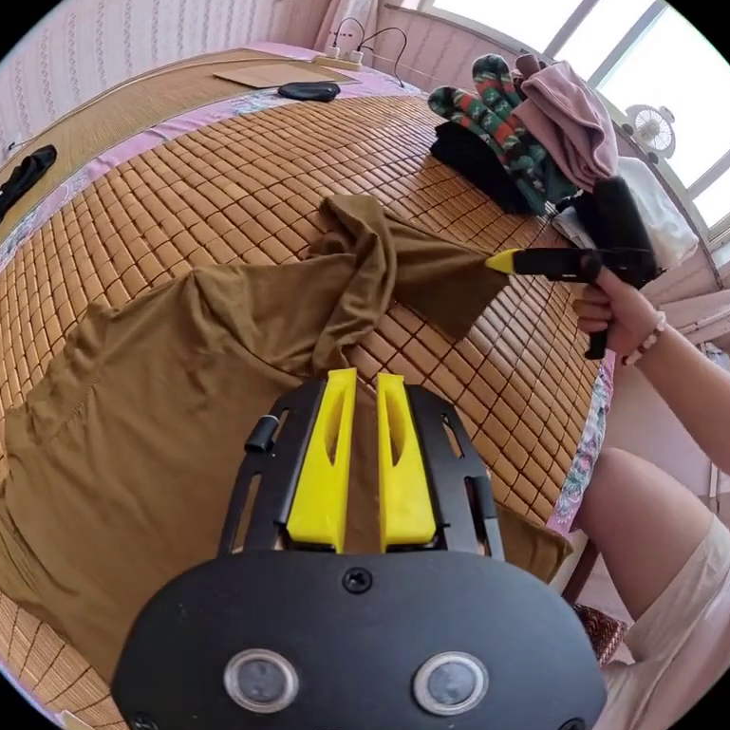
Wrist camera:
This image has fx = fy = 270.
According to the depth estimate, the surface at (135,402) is 21.7 centimetres from the camera.
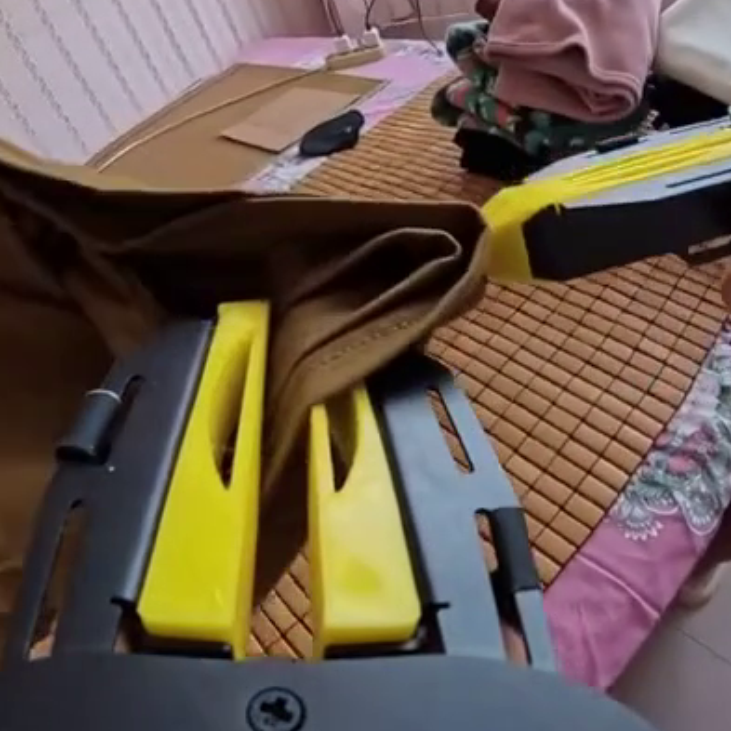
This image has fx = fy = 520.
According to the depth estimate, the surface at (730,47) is 65.9 centimetres from the camera.
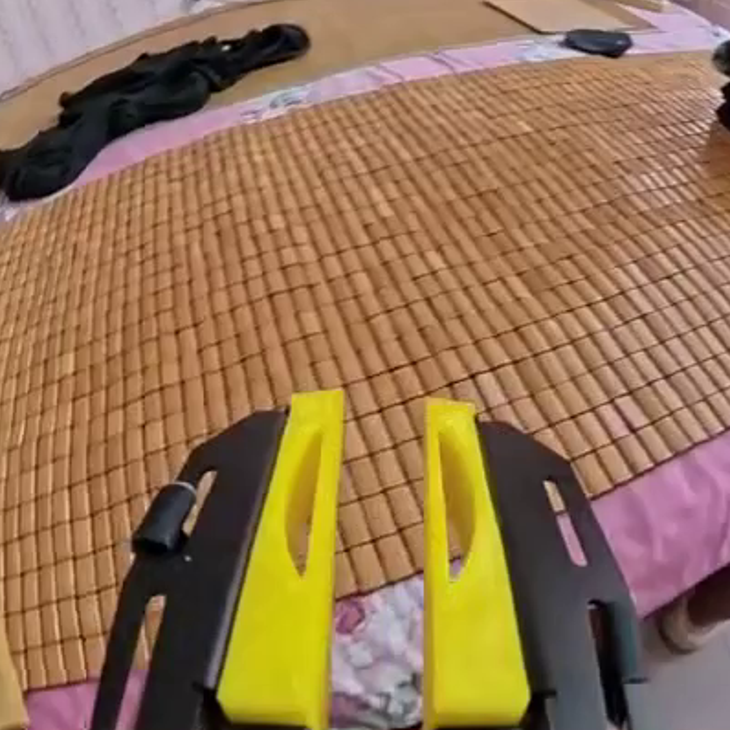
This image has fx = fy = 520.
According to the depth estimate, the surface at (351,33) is 141.3 centimetres from the camera.
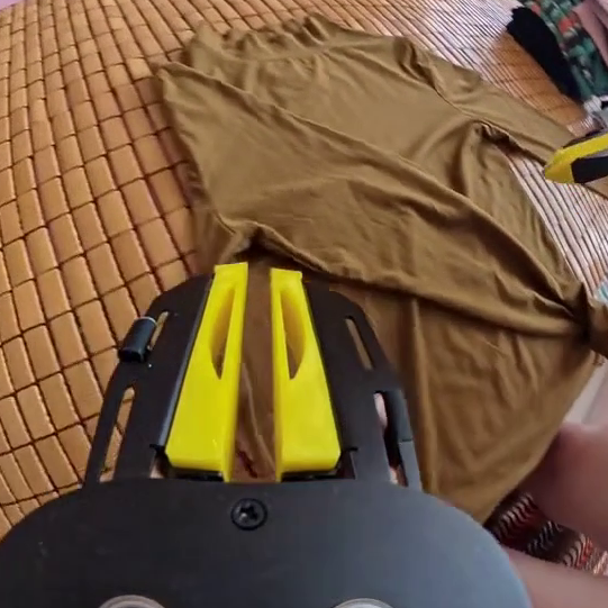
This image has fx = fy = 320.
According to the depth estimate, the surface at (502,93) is 49.8 centimetres from the camera.
